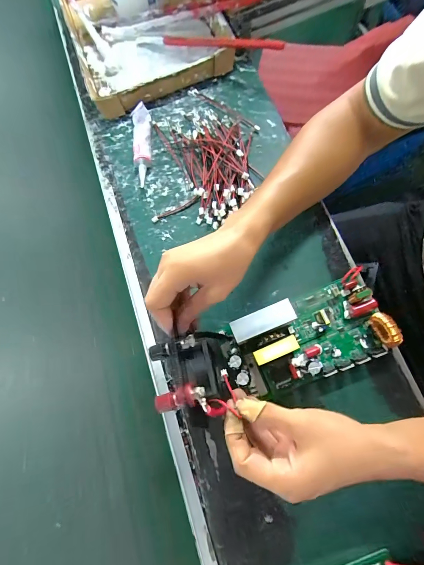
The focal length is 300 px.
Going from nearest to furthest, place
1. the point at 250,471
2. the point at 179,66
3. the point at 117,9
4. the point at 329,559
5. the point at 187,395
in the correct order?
the point at 250,471, the point at 187,395, the point at 329,559, the point at 179,66, the point at 117,9

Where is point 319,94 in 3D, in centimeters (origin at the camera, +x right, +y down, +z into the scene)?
(34.9, -61.0, 96.7)

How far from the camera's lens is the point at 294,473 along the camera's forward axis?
0.231 m

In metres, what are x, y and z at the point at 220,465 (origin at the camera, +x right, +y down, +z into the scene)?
(0.010, 0.208, 0.338)

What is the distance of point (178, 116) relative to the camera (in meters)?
0.462

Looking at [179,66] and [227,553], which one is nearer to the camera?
[227,553]

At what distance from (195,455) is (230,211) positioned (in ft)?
0.988

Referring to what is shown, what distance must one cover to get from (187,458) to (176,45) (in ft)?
1.972

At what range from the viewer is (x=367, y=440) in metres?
0.238

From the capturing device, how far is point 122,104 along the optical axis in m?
0.458

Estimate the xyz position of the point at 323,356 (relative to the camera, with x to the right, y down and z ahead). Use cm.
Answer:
(13.1, 8.7, 34.9)

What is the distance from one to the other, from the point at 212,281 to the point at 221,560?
298 mm

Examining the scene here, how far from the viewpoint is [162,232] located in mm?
416

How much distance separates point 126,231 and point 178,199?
0.088 meters

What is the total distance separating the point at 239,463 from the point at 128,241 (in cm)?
30.9

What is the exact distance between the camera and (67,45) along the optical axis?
1.816 ft

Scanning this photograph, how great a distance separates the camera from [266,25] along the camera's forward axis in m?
0.535

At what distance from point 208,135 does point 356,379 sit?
14.66 inches

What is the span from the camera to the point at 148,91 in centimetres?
45.6

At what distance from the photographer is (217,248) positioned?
0.276 m

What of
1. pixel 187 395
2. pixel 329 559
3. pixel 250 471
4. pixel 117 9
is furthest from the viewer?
pixel 117 9

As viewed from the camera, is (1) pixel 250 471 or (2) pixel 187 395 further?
(2) pixel 187 395
